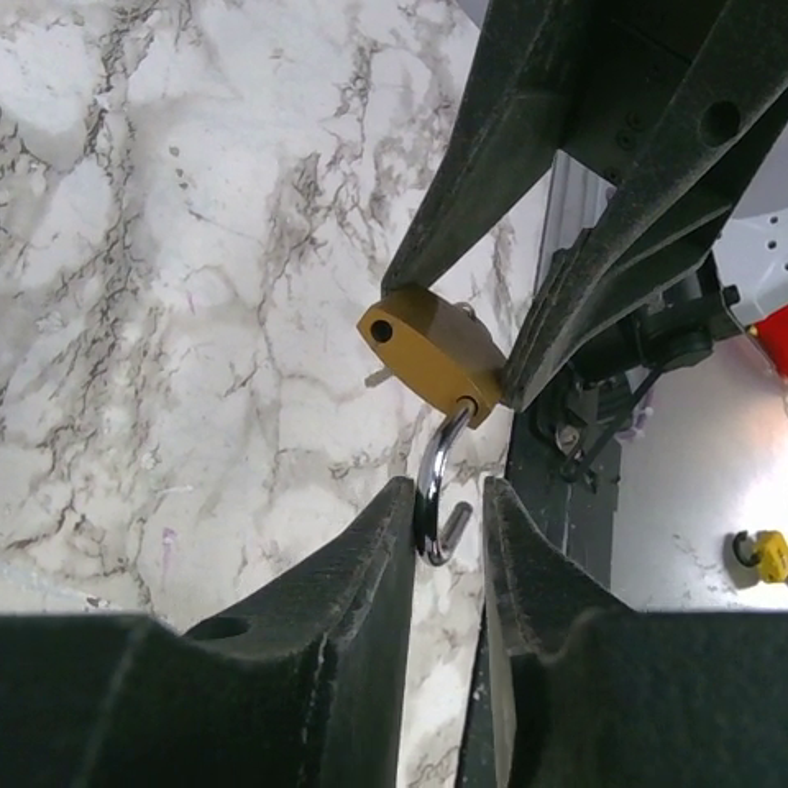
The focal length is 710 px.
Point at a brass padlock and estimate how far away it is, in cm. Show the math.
Location: (430, 340)
Opposite edges: (386, 298), (494, 406)
Size in pixels = sqrt((494 - 386)^2 + (406 - 298)^2) = 153 px
Real size ≈ 3.6 cm
Depth = focal length * real size / size in pixels = 710 * 3.6 / 153 = 16.7 cm
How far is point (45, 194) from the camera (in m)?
0.30
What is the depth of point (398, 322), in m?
0.16
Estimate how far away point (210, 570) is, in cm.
31.0
